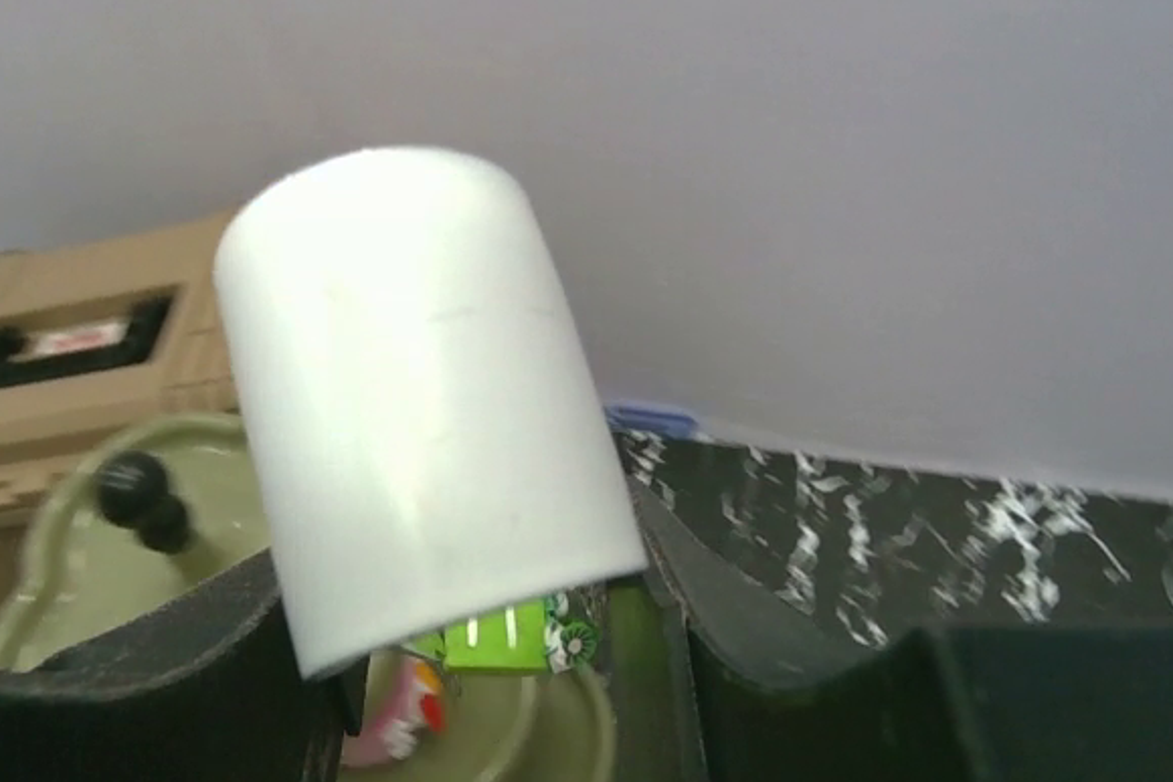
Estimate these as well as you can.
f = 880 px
Would a ruler show the white cylinder as wider than 0.02 meters? Answer yes or no.
Answer: Yes
